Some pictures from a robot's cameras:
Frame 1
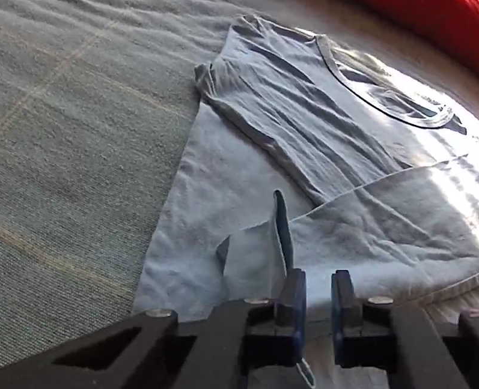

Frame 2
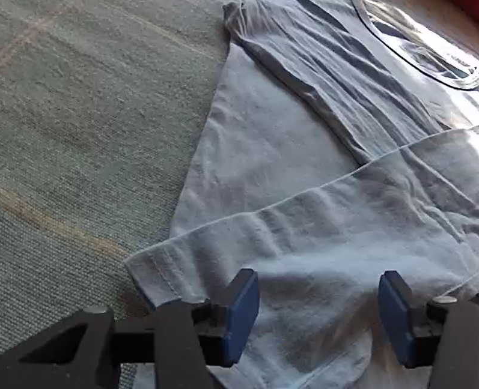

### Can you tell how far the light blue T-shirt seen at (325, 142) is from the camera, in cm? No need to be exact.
around 26 centimeters

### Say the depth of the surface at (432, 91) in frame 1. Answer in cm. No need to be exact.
around 57 centimeters

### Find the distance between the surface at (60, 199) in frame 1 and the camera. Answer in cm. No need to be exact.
around 23 centimeters

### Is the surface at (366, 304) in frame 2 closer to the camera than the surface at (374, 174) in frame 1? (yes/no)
yes

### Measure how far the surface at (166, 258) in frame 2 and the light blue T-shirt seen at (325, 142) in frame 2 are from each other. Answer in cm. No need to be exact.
around 13 centimeters

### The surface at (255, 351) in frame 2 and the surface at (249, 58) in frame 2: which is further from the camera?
the surface at (249, 58) in frame 2

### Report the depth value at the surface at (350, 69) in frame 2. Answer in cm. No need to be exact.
around 32 centimeters

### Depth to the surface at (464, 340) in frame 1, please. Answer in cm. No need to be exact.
around 9 centimeters

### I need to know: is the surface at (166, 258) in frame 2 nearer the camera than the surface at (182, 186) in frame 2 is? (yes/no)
yes

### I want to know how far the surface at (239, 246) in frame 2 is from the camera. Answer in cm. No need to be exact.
around 19 centimeters

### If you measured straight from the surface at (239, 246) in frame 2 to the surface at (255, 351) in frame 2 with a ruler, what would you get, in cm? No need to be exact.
around 4 centimeters

